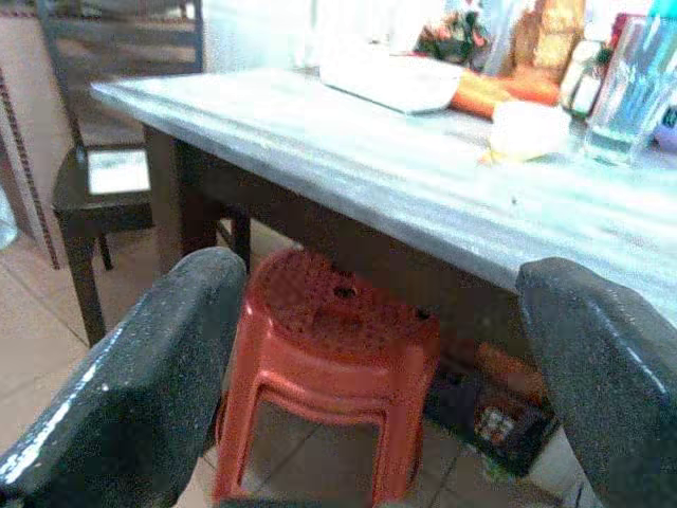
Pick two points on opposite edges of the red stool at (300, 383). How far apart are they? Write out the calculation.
Actual span ≈ 27.6 cm
Endpoints: (233, 370), (421, 409)
Span in the image = √((421 - 233)² + (409 - 370)²) = 192 px
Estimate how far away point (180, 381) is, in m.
0.07
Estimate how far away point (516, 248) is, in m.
0.29
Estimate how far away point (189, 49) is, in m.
1.15
